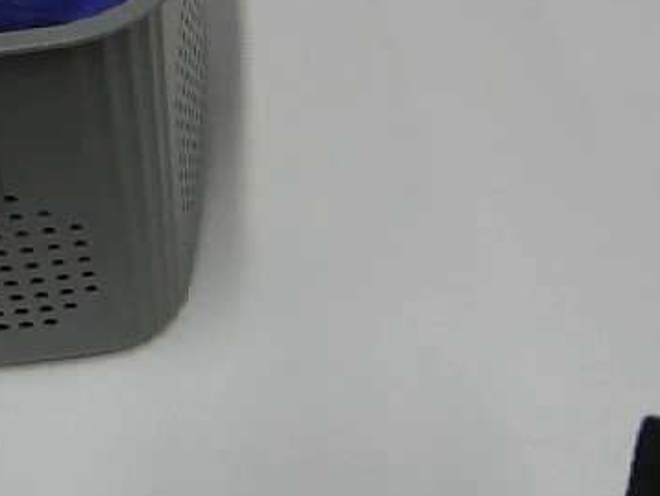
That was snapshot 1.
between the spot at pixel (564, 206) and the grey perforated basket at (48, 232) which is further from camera The spot at pixel (564, 206)
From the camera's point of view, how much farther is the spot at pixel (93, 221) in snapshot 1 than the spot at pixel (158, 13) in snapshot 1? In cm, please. About 4.9 cm
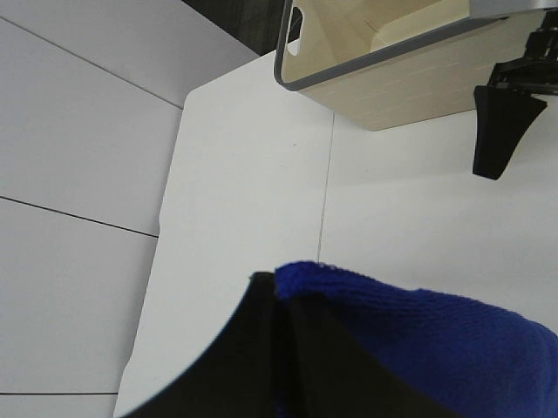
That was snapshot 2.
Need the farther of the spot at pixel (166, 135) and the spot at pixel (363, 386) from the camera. The spot at pixel (166, 135)
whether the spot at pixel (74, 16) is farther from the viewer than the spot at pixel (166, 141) No
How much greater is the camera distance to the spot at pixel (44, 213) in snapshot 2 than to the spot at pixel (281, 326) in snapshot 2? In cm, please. About 89.0 cm
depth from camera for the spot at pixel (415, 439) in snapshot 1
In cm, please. About 40.8 cm
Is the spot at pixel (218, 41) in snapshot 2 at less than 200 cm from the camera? Yes
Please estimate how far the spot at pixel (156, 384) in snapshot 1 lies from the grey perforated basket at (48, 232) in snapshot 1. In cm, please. About 10.3 cm
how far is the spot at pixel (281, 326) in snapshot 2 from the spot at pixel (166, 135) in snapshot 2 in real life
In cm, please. About 121.3 cm
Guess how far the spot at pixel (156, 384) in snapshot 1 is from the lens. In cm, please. About 41.8 cm
